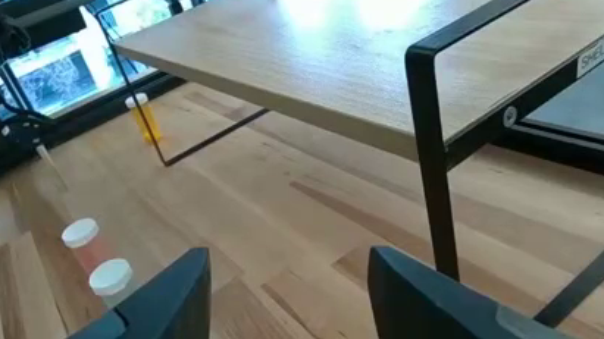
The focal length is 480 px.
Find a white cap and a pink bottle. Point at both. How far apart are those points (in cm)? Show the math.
White cap: at (110, 278), depth ≈ 29.3 cm
Pink bottle: at (84, 241), depth ≈ 34.7 cm
Difference across the image ≈ 3.9 cm
Depth difference = 34.7 − 29.3 = 5.4 cm
Distance = √(difference across the image² + depth difference²) = √(3.9² + 5.4²) = 6.7 cm
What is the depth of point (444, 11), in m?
0.268
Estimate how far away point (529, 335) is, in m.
0.066
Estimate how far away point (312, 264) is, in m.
0.343
